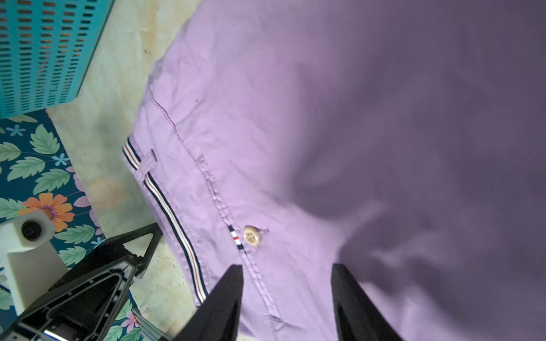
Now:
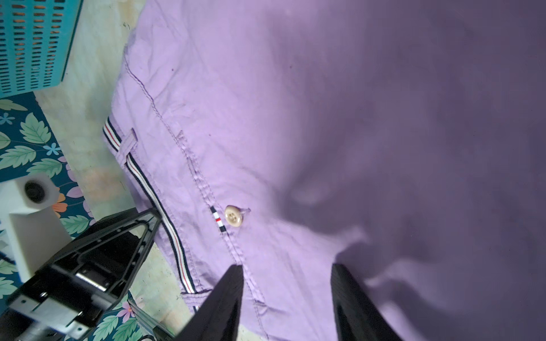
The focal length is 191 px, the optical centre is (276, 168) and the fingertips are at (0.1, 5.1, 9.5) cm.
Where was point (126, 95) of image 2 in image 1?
[149, 120]
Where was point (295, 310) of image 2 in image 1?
[311, 327]
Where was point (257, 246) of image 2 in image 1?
[274, 265]
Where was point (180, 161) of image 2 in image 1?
[199, 181]
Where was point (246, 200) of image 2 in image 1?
[265, 221]
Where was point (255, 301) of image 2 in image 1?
[271, 317]
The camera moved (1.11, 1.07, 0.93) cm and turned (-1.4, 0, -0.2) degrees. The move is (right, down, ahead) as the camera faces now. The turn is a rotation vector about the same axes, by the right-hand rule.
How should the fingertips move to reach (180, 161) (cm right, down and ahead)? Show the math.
Match in image 1: (199, 181)
Lens distortion: small
With the camera's turn undone = (199, 181) rotated by (1.4, 0, 0.2) degrees = (199, 176)
Disparity in x = 199 - 180 = 19 px
Pixels from centre = 199 - 276 = -77 px
Depth = (focal length * move right - pixels from centre * move ahead) / disparity = (191 * 1.11 - (-77) * 0.93) / 19 = (212.01 - (-71.61)) / 19 = 283.62 / 19 = 14.9 cm
Right of the camera = (x - centre x) * depth / focal length = (180 - 276) * 14.9 / 191 = -7.5 cm
Down from the camera = (y - centre y) * depth / focal length = (161 - 168) * 14.9 / 191 = -0.5 cm
Offset = (right, down, depth) - fingertips = (-7.5, -0.5, 14.9) - (0.1, 5.1, 9.5) = (-7.6, -5.6, 5.4) cm
Would closing now pinch that exact spot? no
